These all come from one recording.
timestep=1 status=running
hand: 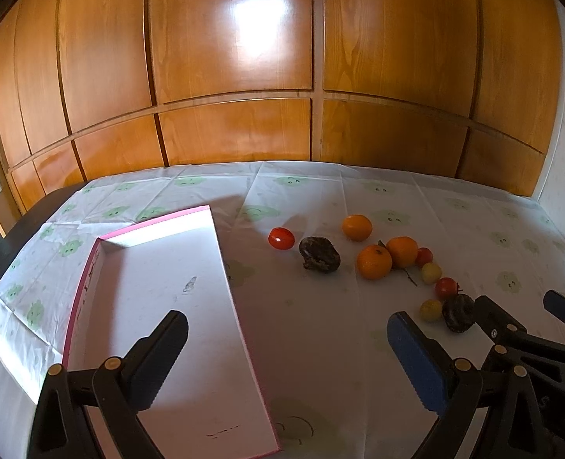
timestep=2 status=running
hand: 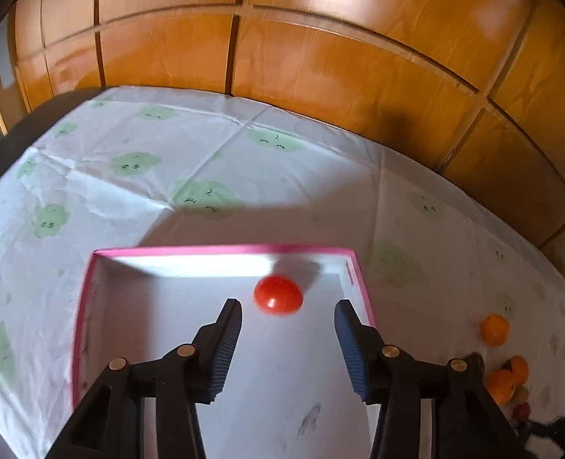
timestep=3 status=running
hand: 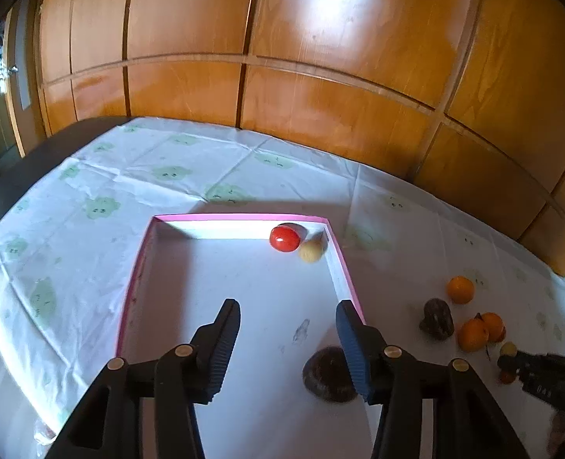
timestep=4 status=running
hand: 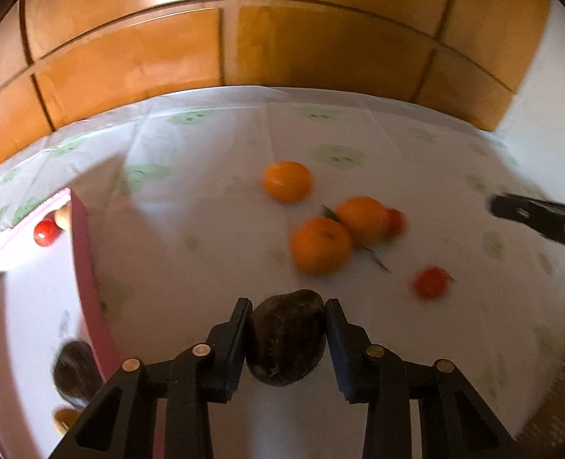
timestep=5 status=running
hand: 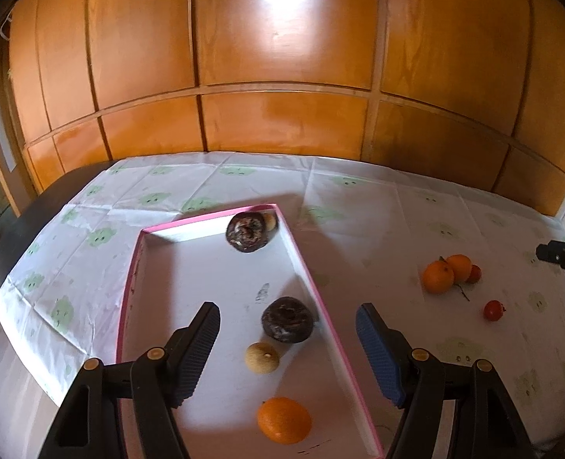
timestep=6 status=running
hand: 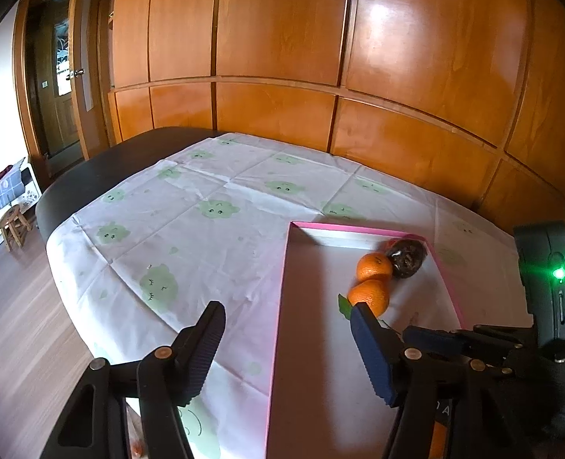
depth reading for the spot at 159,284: 233 millimetres
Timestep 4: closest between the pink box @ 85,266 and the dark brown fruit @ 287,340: the dark brown fruit
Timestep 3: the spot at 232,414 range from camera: 128 millimetres
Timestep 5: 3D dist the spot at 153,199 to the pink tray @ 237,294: 265 millimetres
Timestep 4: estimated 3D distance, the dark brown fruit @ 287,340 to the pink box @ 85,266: 149 millimetres
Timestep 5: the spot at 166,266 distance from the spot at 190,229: 58 millimetres
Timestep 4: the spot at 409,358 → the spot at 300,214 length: 142 millimetres
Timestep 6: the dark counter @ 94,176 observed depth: 432 millimetres
